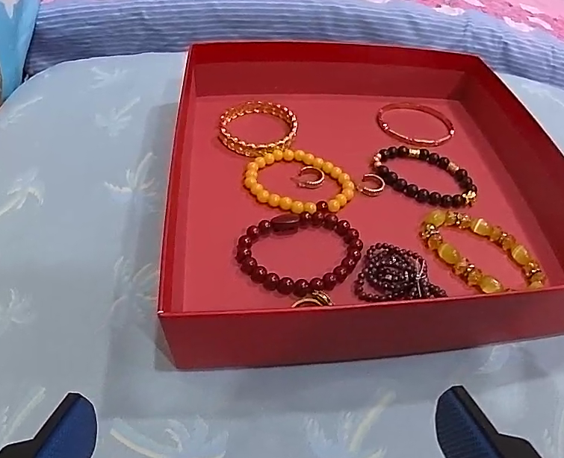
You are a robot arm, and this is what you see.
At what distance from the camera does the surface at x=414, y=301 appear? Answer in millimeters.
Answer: 174 mm
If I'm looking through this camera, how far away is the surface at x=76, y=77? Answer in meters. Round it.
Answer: 0.39 m
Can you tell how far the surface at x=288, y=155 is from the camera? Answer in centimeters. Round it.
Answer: 31 cm
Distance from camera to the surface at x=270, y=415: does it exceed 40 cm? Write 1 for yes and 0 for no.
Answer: 0
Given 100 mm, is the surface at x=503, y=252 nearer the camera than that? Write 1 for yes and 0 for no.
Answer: 0
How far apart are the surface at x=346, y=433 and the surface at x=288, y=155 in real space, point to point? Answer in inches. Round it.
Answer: 7 in
